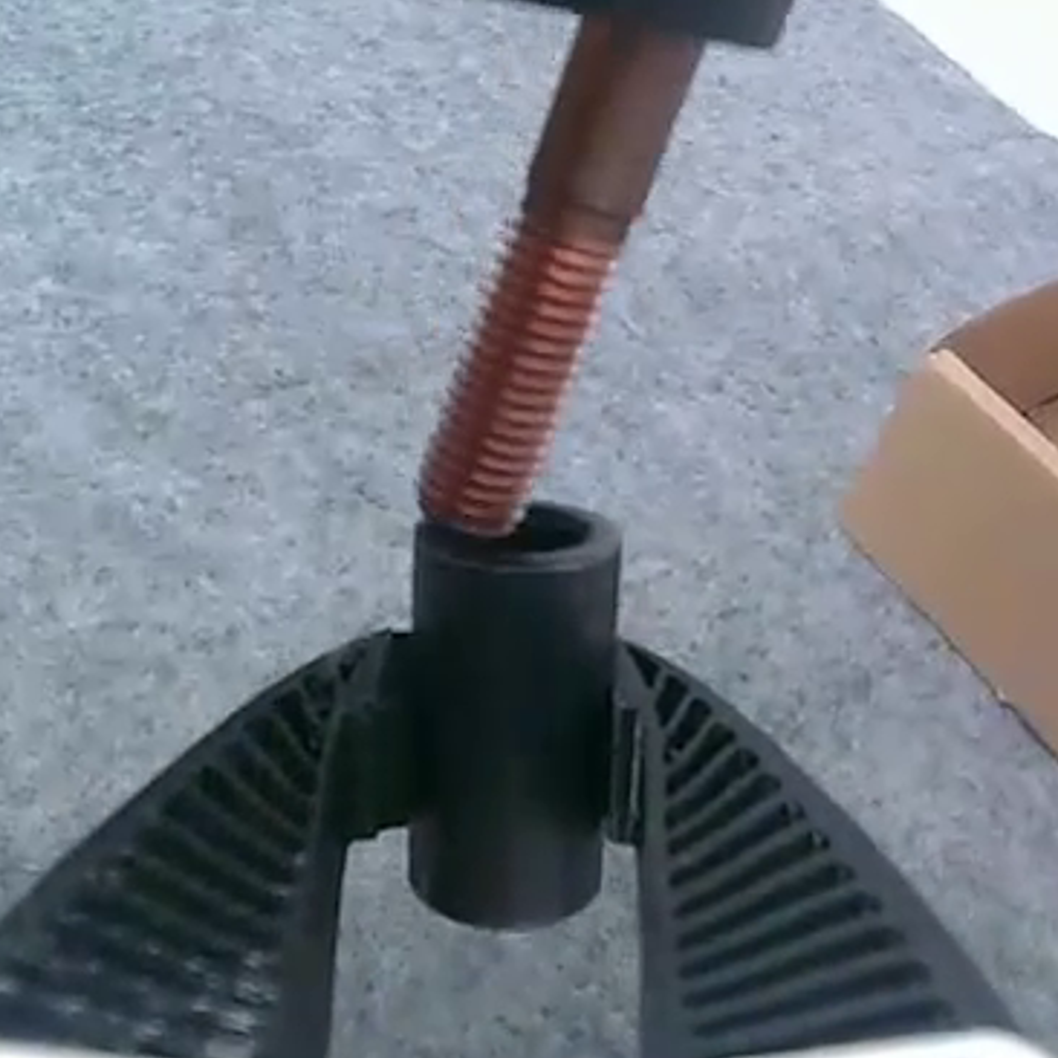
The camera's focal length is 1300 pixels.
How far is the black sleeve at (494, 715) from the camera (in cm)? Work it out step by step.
Real span: about 2.0 cm
Endpoints: (408, 712), (611, 720)
Apparent span = sqrt((611 - 408)^2 + (720 - 712)^2) = 203 px
Depth = focal length * real span / apparent span = 1300 * 2.0 / 203 = 12.8 cm
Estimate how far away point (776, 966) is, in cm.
8.7
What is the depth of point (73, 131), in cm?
40.8
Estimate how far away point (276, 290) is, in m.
0.380
